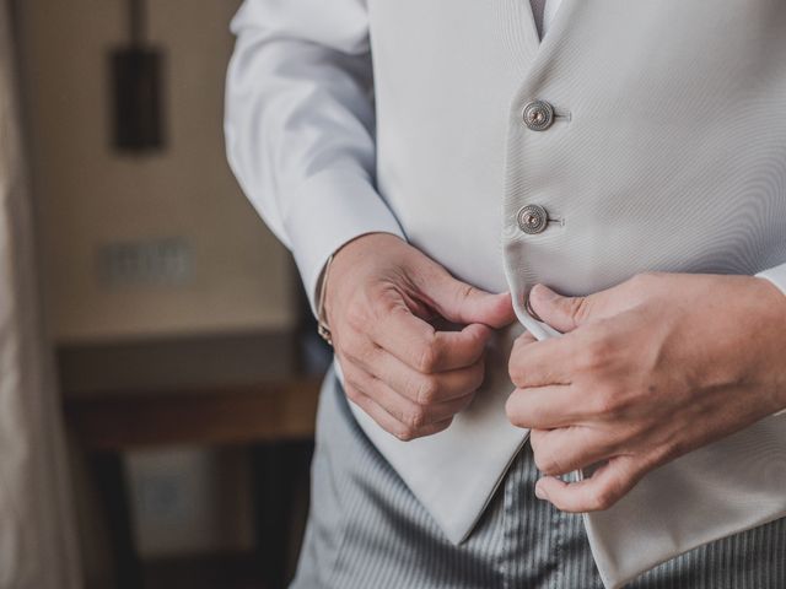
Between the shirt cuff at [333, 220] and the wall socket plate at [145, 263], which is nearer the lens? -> shirt cuff
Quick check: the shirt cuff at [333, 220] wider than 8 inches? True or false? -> false
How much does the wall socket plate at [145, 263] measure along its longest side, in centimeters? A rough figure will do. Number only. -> 18
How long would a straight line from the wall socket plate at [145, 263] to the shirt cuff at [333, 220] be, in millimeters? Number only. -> 1719
